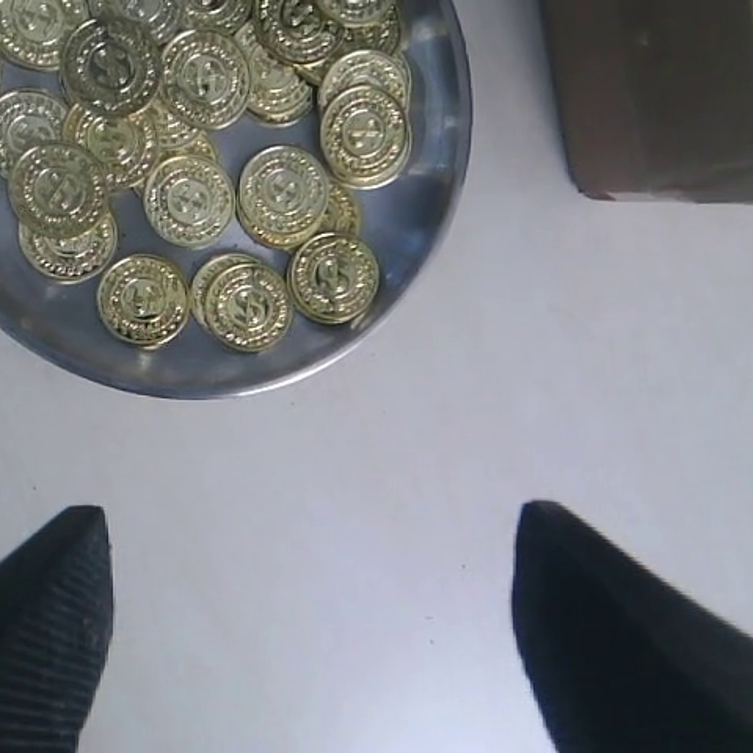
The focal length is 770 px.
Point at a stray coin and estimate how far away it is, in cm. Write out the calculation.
Location: (143, 301)
Opposite edges: (142, 254), (142, 347)
Size in pixels = 347 - 254 = 93 px
Actual size ~ 3.5 cm
Depth = focal length * actual size / size in pixels = 770 * 3.5 / 93 = 29.0 cm
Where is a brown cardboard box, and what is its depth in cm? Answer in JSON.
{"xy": [683, 94], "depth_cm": 24.1}
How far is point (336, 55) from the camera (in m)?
0.29
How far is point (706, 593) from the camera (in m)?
0.37
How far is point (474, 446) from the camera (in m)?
0.33
